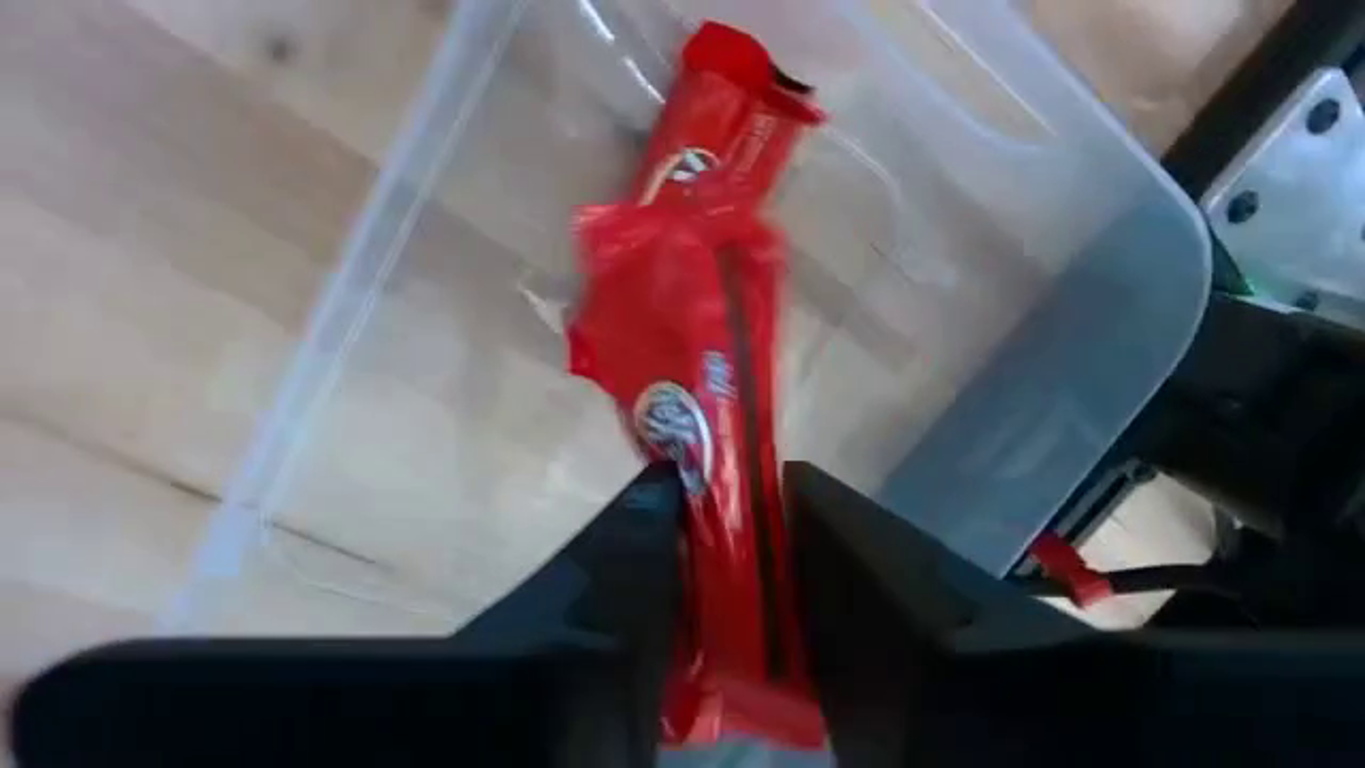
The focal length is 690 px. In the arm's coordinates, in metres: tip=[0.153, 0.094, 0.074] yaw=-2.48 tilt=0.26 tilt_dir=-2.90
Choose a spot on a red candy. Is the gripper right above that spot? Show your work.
Red candy: pixel (715, 461)
Where the gripper would land: (748, 504)
Error right in the picture ≈ -0.008 m
Error up in the picture ≈ 0.016 m
Picture right, in the arm's axes = (cos(yaw), sin(yaw)) = (cos(-2.48), sin(-2.48)) = (-0.789, -0.614)
Picture up, in the arm's axes = (-sin(yaw), cos(yaw)) = (0.614, -0.789)
Move = error right · picture right + error up · picture up = -0.008 · (-0.789, -0.614) + 0.016 · (0.614, -0.789) = (0.016, -0.008) m
Target = tip + move = (0.153, 0.094) + (0.016, -0.008) = (0.169, 0.086) m
Length of the move = √(0.016² + (-0.008)²) = 0.018 m
Lined up (within 0.02 m)? 0.018 < 0.02, so yes
